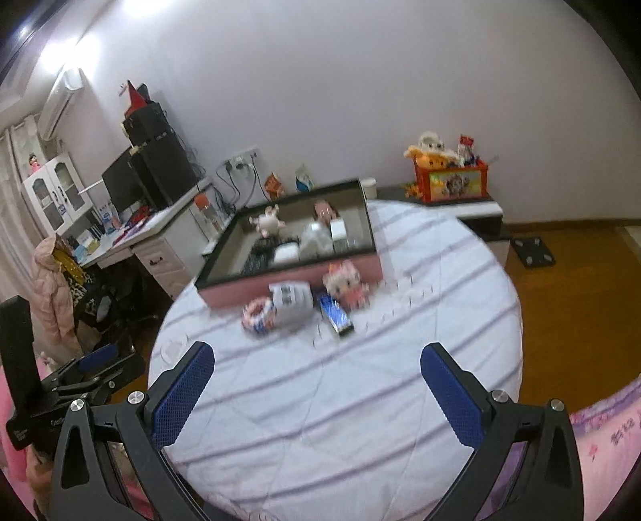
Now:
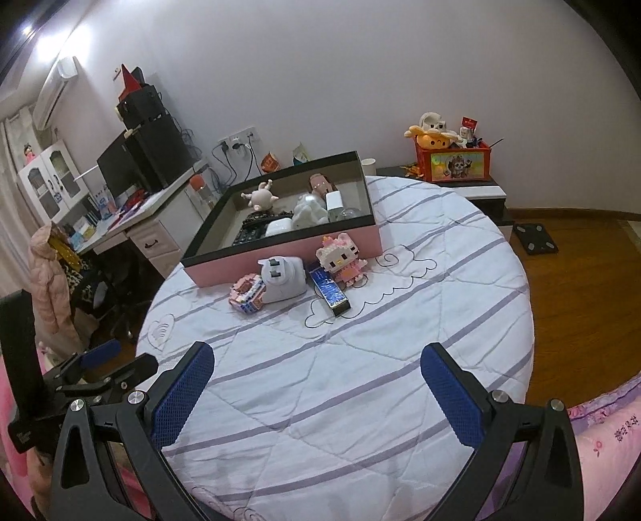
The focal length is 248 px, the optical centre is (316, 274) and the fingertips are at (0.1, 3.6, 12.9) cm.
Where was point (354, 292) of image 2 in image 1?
[358, 316]
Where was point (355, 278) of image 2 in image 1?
[358, 302]
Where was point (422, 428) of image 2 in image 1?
[419, 434]
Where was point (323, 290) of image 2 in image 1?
[329, 314]
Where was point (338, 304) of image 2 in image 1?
[343, 327]
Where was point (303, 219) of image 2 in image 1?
[310, 247]
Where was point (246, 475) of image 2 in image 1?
[261, 481]
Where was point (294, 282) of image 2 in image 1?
[303, 307]
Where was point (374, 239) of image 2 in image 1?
[375, 266]
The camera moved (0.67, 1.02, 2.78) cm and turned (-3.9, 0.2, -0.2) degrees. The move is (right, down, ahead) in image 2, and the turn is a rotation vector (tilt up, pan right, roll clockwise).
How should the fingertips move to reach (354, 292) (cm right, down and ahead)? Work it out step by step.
Same point in image 1: (358, 316)
Lens distortion: small
Corrected for the turn = (358, 316) rotated by (3.9, -0.2, 0.2) degrees = (357, 299)
Shift in y = 299 - 292 = 7 px, too small to triangulate
Estimated depth ≈ 26.7 cm
Right of the camera = (x - centre x) × depth / focal length = (354 - 316) × 26.7 / 248 = 4.1 cm
Down from the camera = (y - centre y) × depth / focal length = (292 - 274) × 26.7 / 248 = 1.9 cm
Offset = (right, down, depth) - fingertips = (4.1, 1.9, 26.7) - (0.1, 3.6, 12.9) = (4.0, -1.7, 13.8) cm
If I closed now, would that point be between the fingertips? no
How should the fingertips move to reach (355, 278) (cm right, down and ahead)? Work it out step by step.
Same point in image 1: (358, 302)
Lens distortion: small
Corrected for the turn = (358, 302) rotated by (3.9, -0.2, 0.2) degrees = (357, 285)
Shift in y = 285 - 278 = 7 px, too small to triangulate
Estimated depth ≈ 27.0 cm
Right of the camera = (x - centre x) × depth / focal length = (355 - 316) × 27.0 / 248 = 4.2 cm
Down from the camera = (y - centre y) × depth / focal length = (278 - 274) × 27.0 / 248 = 0.4 cm
Offset = (right, down, depth) - fingertips = (4.2, 0.4, 27.0) - (0.1, 3.6, 12.9) = (4.1, -3.2, 14.1) cm
If I closed now, would that point be between the fingertips? no
